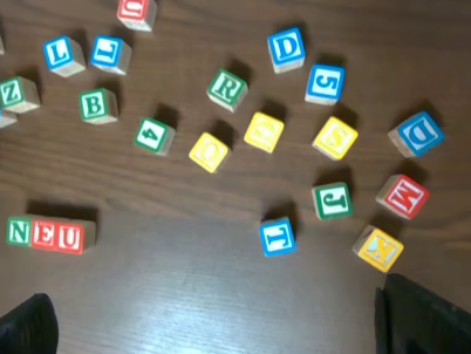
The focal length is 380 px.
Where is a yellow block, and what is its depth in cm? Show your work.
Location: (265, 126)
Edge pixels: (257, 147), (270, 117)
Apparent span = √((270 − 257)² + (147 − 117)²) = 33 px
Actual span ≈ 3.1 cm
Distance from the camera = focal length × actual span ÷ apparent span = 380 × 3.1 ÷ 33 = 35.7 cm
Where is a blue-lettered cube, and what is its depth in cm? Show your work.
Location: (62, 49)
Edge pixels: (58, 38), (70, 75)
Apparent span = √((70 − 58)² + (75 − 38)²) = 39 px
Actual span ≈ 4.0 cm
Distance from the camera = focal length × actual span ÷ apparent span = 380 × 4.0 ÷ 39 = 39.0 cm
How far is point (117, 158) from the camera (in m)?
0.424
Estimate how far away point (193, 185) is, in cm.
40.8
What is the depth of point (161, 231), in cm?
41.4
